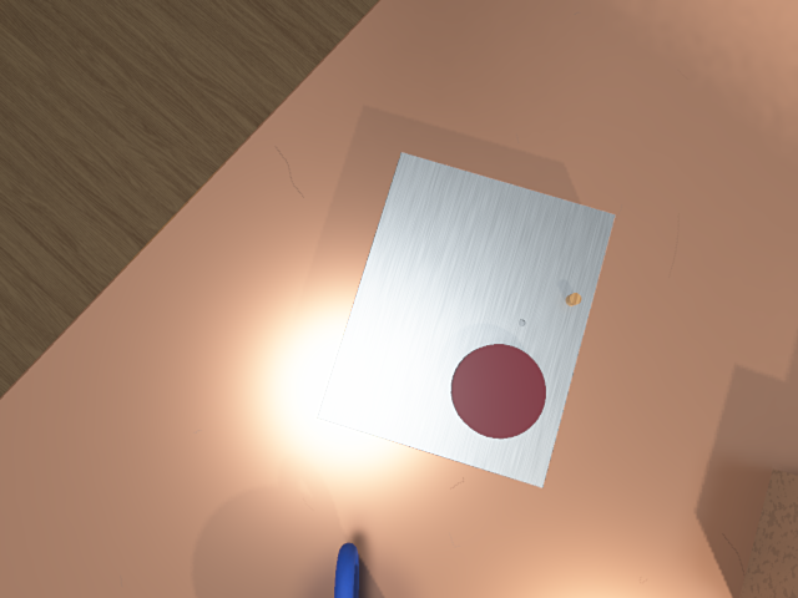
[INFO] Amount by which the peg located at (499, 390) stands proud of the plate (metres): 0.012
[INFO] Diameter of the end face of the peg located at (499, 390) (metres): 0.051
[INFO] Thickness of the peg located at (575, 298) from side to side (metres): 0.007
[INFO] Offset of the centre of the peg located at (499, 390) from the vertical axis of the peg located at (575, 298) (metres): 0.067
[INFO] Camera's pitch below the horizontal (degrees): 83
